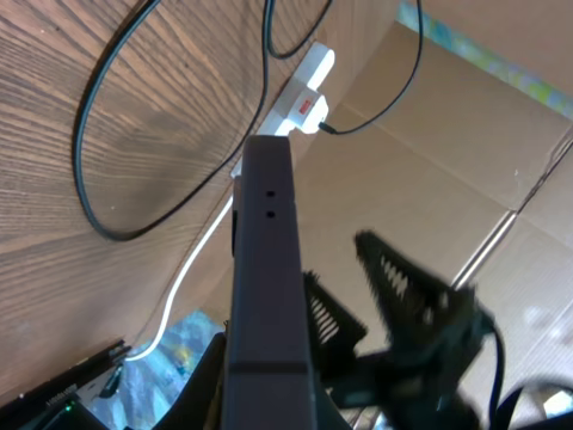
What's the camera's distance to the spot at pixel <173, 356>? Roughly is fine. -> 970 millimeters
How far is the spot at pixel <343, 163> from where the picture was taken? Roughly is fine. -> 894 millimeters
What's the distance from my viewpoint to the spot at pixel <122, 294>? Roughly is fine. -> 437 millimeters
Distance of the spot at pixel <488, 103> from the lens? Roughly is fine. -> 848 millimeters
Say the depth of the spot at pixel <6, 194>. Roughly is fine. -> 202 millimeters
